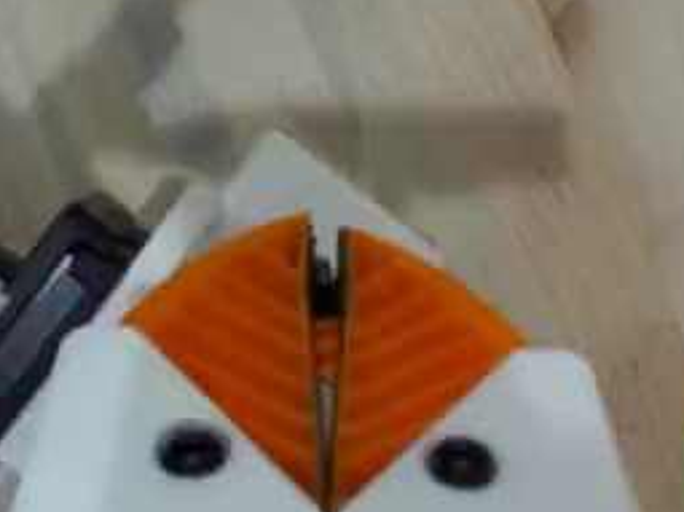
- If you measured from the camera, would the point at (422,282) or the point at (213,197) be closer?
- the point at (422,282)
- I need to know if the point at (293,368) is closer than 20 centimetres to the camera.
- yes
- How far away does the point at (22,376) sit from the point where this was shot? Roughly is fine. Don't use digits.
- twenty-one centimetres
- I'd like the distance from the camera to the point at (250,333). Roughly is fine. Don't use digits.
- sixteen centimetres
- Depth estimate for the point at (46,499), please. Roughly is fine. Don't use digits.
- thirteen centimetres
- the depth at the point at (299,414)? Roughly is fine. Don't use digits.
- fifteen centimetres
